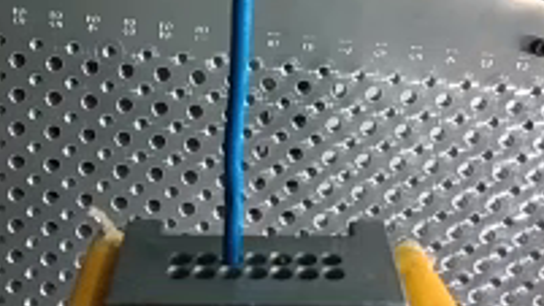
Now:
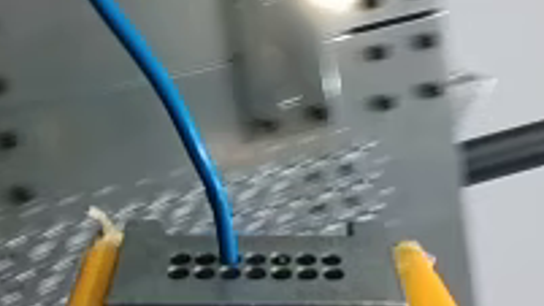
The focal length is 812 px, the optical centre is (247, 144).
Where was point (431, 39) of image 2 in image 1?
out of view
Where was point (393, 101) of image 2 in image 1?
out of view
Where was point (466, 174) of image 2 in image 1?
out of view
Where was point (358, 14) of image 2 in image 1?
out of view
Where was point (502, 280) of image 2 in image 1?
out of view
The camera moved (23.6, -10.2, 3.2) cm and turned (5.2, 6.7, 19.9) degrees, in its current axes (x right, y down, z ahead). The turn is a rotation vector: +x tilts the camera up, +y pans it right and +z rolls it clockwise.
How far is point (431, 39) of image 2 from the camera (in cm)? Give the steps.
Match in image 1: out of view, so can't triangulate
Depth ≈ 47.6 cm
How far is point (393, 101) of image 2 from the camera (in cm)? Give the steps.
Match in image 1: out of view, so can't triangulate
Depth ≈ 47.9 cm
